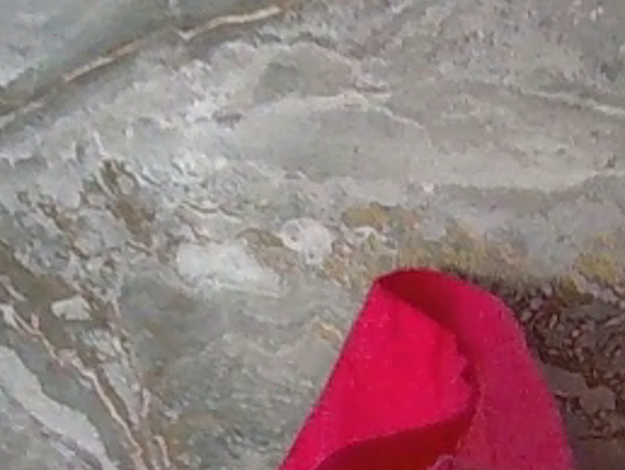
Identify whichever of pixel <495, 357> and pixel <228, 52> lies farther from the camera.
pixel <228, 52>
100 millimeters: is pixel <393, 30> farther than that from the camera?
yes
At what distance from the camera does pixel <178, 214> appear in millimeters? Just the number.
301
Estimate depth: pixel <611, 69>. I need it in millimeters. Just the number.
228
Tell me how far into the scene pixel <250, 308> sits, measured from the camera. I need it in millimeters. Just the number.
286
